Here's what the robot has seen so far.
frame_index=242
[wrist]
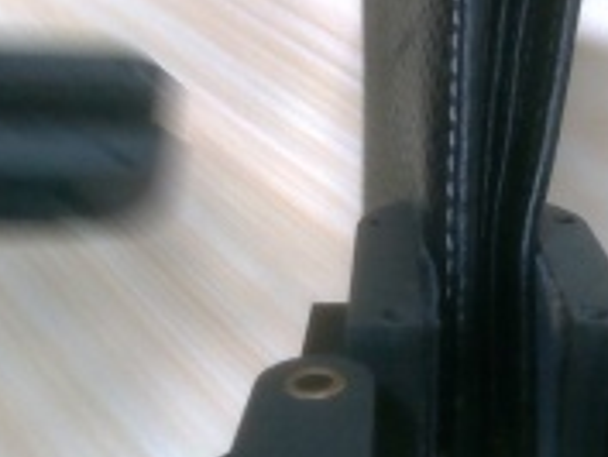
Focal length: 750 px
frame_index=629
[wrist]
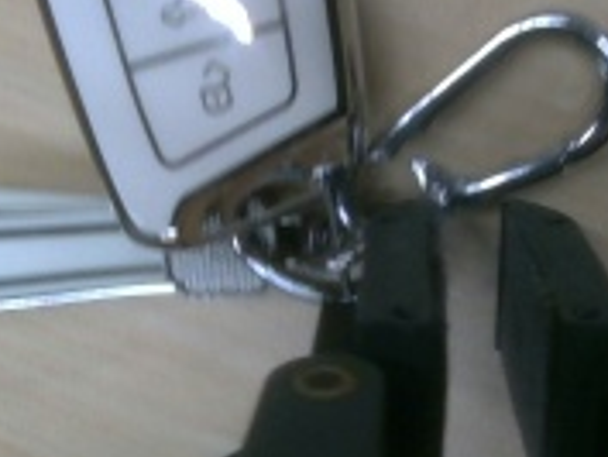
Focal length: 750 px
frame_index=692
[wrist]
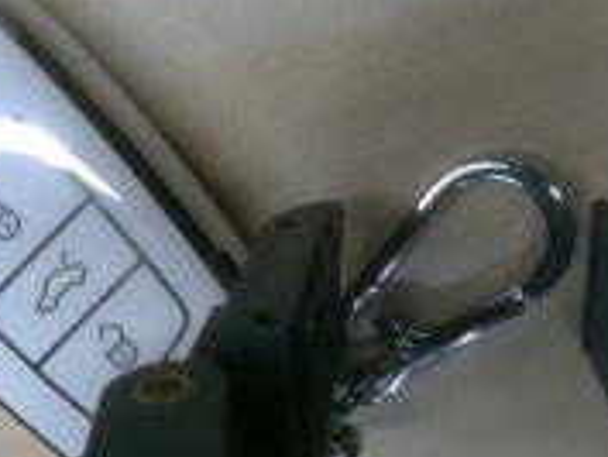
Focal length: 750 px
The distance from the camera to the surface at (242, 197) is 4.5 inches.
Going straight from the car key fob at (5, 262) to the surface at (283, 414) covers 2.3 inches.
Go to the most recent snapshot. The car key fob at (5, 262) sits 4.5 inches from the camera.
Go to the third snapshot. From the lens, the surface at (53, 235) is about 4.4 inches away.
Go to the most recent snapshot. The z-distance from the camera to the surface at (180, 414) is 2.5 inches.
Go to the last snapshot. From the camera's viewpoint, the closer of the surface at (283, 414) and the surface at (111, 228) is the surface at (283, 414).
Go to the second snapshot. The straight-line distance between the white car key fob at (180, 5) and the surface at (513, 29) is 1.8 inches.
